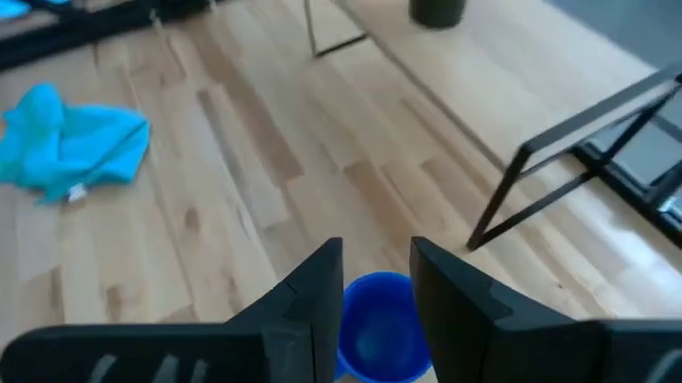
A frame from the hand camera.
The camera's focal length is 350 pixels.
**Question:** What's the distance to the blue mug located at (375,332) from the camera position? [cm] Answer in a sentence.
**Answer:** The camera is 35.4 cm from the blue mug located at (375,332).

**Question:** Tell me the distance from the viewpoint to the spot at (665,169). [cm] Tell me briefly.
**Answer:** Estimated at 42.1 cm.

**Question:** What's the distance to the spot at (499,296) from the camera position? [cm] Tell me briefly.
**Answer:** Approximately 6.8 cm.

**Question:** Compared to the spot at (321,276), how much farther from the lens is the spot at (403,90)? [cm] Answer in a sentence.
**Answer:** The spot at (403,90) sits 45.7 cm further back.

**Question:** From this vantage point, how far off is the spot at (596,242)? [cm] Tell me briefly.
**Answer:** 39.7 cm or so.

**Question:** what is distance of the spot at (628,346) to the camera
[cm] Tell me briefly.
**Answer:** Roughly 3.6 cm.

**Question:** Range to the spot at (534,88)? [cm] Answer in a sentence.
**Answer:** I'd say 31.9 cm.

